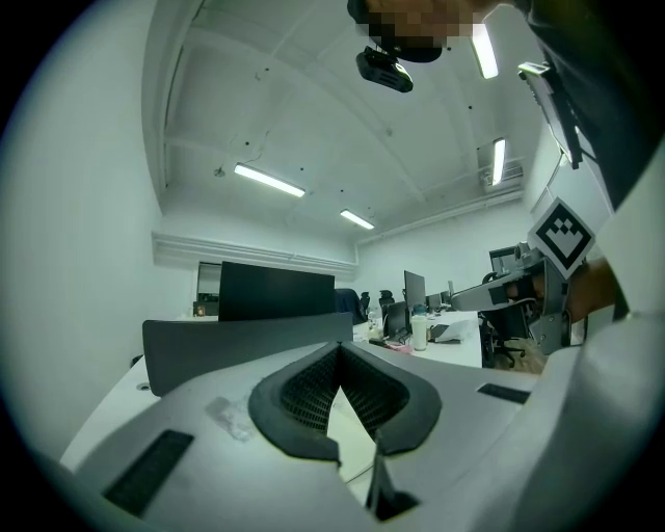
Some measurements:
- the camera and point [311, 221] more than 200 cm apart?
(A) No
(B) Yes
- B
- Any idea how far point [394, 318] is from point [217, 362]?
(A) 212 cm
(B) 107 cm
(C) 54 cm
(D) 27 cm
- B
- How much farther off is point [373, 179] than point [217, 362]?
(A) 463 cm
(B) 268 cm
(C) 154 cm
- B
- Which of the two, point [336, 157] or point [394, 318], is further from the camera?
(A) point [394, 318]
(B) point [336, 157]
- B
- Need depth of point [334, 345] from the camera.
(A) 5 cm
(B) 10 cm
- B
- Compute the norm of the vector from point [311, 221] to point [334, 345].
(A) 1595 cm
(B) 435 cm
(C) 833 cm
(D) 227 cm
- B
